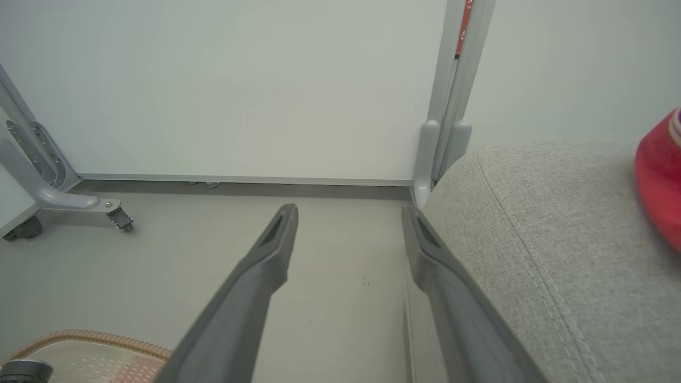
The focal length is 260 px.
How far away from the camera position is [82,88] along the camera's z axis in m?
0.556

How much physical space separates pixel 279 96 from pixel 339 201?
306 millimetres

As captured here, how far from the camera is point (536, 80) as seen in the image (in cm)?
49.4

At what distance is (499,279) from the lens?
0.171 m

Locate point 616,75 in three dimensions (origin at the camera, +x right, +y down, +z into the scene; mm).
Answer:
(534, -223, 471)

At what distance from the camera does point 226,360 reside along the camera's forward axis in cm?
5.4

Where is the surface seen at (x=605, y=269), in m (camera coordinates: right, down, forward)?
(0.146, 0.043, 0.136)

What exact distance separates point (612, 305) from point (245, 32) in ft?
1.935

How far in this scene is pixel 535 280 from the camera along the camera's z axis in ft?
0.501

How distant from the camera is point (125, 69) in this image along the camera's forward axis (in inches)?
20.76

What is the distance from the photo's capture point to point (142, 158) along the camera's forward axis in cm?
66.2

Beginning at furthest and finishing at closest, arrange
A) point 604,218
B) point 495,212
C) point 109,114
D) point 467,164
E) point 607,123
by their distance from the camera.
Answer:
1. point 109,114
2. point 607,123
3. point 467,164
4. point 495,212
5. point 604,218

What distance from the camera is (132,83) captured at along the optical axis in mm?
545

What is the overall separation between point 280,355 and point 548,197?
0.424 m

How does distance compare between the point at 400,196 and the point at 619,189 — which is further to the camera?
the point at 400,196

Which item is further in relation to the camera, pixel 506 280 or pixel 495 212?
pixel 495 212

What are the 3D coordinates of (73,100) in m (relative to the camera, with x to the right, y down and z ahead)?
(-0.617, -0.212, 0.574)

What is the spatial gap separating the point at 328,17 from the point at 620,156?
0.453 metres

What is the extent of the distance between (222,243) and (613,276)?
2.068 feet

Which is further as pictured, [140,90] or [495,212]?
[140,90]

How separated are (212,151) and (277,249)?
63.8cm

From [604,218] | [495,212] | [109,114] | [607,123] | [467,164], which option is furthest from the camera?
[109,114]

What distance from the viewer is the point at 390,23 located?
0.458 metres
